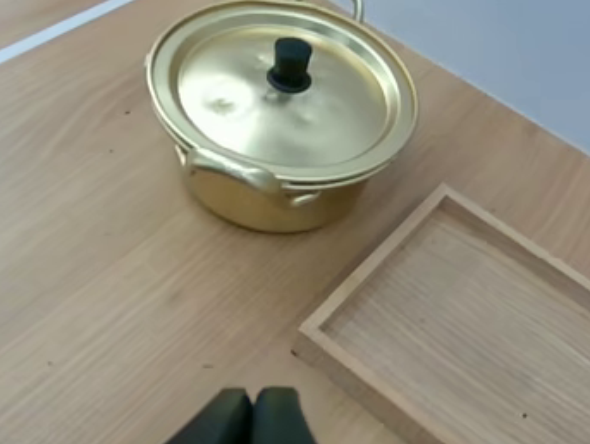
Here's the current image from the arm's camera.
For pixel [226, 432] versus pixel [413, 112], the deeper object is pixel [413, 112].
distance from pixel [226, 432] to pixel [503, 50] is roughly 50.5 centimetres
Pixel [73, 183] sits 44.1 centimetres from the camera.
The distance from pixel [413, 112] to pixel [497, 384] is 17.4 centimetres.
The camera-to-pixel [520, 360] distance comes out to 39.1 centimetres.
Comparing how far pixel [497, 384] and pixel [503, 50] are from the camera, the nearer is pixel [497, 384].
